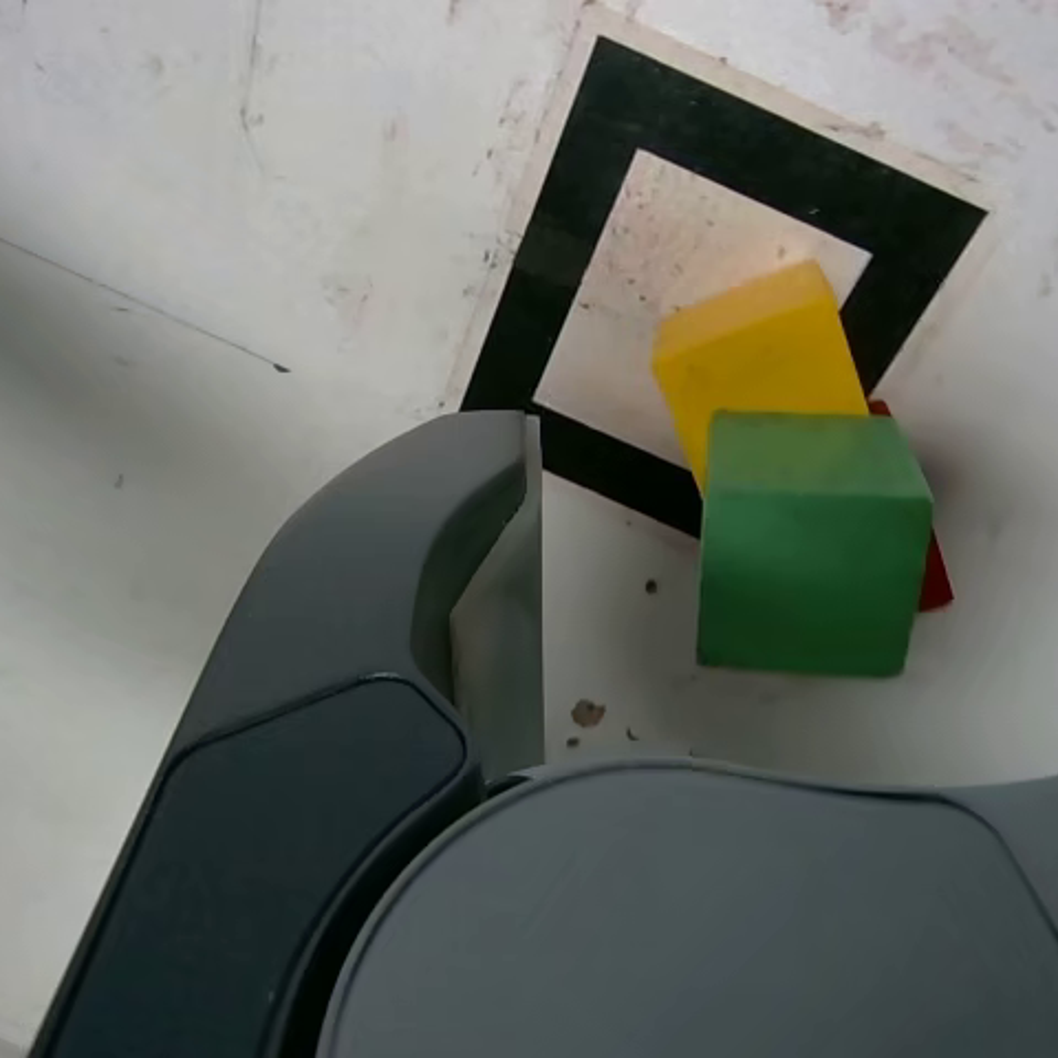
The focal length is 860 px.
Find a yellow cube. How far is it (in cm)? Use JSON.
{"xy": [763, 347], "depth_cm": 18.2}
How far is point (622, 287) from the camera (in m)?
0.22
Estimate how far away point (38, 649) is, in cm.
33.1
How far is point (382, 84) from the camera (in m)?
0.21
